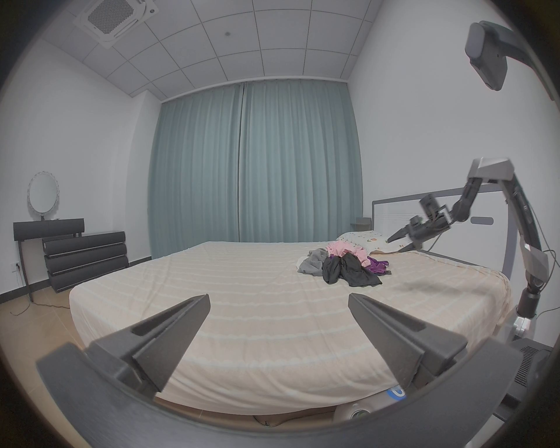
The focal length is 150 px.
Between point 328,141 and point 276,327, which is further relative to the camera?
point 328,141

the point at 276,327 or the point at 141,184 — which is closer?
the point at 276,327

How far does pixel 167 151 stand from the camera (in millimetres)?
1970

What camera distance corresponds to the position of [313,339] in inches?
12.07

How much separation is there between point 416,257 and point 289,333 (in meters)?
1.025

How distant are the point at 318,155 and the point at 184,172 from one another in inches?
76.86

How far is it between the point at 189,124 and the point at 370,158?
2716 mm

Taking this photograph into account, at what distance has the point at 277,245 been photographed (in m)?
1.515

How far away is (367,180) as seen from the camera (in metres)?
1.763

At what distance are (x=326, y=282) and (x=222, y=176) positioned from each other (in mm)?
1896

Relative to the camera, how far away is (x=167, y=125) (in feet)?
6.382

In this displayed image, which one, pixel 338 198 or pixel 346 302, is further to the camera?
pixel 338 198

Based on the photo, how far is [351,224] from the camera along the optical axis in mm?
1961

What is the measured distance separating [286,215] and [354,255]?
127.6cm

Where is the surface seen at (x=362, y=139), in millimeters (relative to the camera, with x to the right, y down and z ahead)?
(1136, -1161, 1751)

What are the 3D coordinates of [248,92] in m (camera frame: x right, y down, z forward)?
(-0.473, -2.038, 1.872)

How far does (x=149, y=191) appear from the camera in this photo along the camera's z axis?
199.7 centimetres

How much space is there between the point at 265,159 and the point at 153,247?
2.307 metres

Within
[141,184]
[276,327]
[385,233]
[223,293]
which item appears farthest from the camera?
[141,184]

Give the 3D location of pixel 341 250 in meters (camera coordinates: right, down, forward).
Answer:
(0.336, 0.143, 0.774)

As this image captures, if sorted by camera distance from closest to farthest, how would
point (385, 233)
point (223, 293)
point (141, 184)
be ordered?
point (223, 293), point (385, 233), point (141, 184)

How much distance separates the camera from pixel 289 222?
1.959m

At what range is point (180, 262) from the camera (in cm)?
87.6
